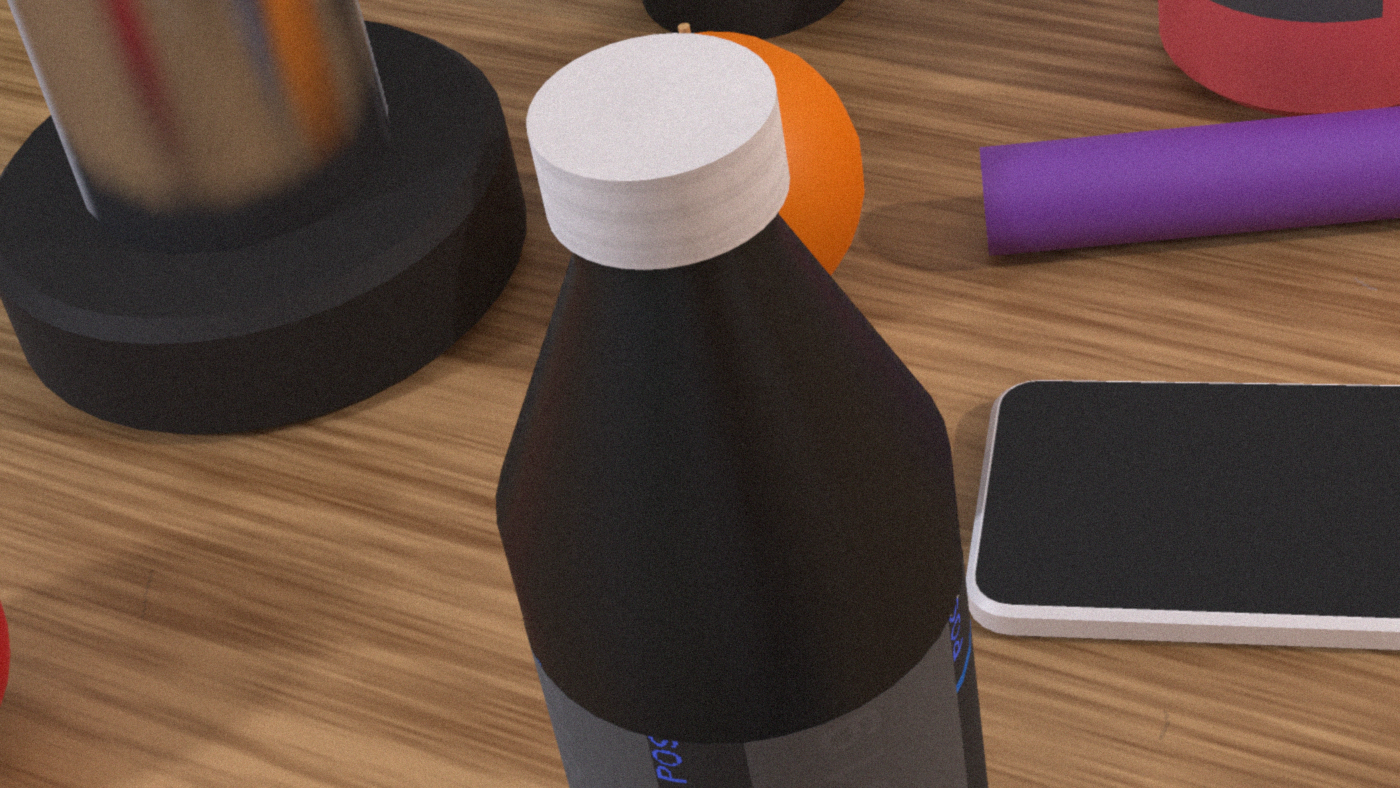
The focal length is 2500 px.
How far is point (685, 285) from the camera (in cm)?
29.7
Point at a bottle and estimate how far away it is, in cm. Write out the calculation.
Location: (724, 463)
Edges: (509, 444), (932, 399)
Size in the image = √((932 − 509)² + (444 − 399)²) = 425 px
True size ≈ 5.6 cm
Distance from the camera = focal length × true size ÷ size in the image = 2500 × 5.6 ÷ 425 = 32.9 cm
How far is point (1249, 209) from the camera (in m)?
0.558
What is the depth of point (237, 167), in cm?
55.2
